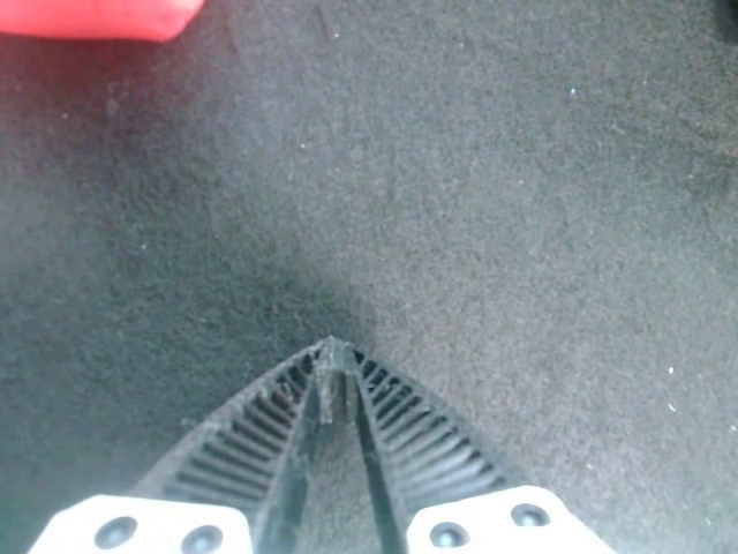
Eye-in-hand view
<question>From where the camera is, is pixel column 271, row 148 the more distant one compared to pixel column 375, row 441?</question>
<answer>Yes</answer>
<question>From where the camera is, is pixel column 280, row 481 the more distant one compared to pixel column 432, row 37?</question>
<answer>No</answer>
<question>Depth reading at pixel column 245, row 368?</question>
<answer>13.2 centimeters</answer>
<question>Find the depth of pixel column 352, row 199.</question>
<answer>13.8 centimeters</answer>
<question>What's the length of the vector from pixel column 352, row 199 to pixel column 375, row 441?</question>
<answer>6.6 centimeters</answer>
